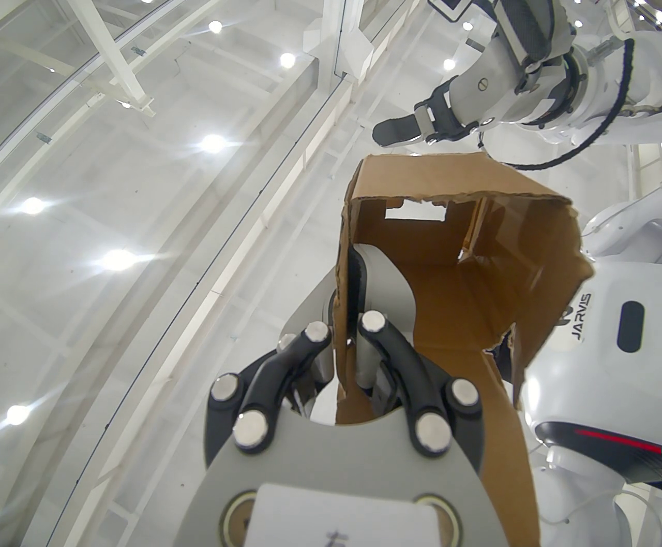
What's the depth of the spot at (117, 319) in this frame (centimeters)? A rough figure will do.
373 cm.
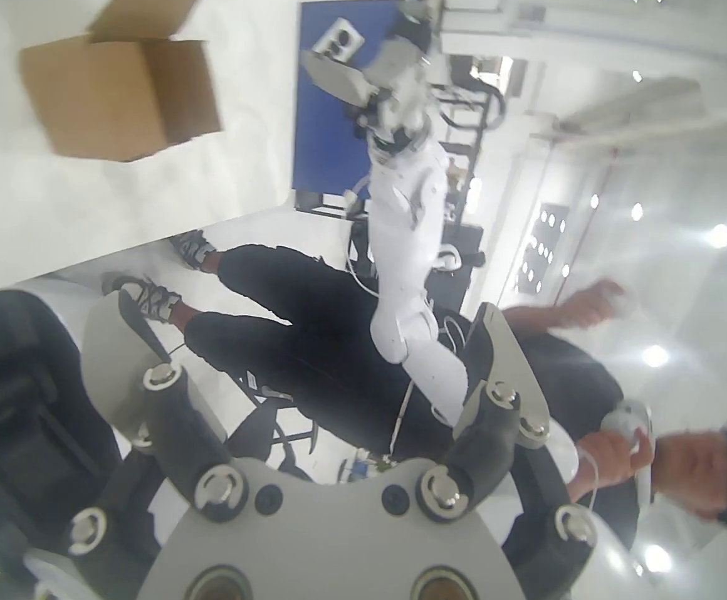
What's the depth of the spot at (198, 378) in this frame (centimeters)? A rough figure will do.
151 cm.
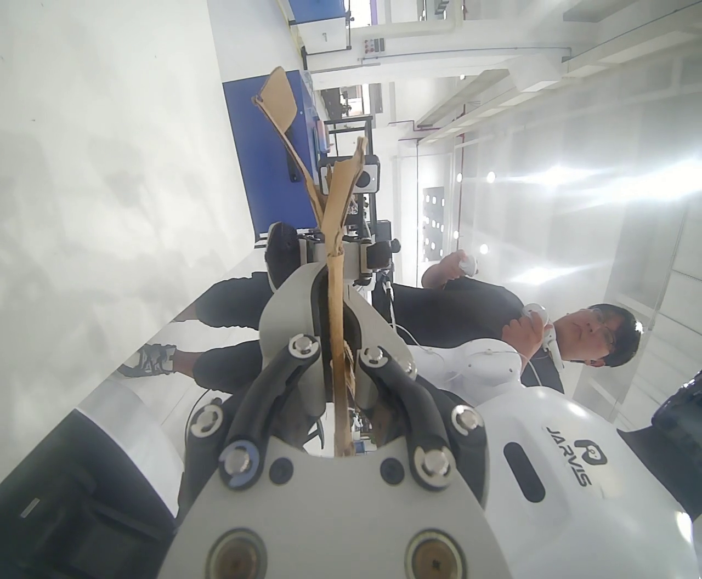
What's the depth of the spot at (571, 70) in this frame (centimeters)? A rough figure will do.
387 cm.
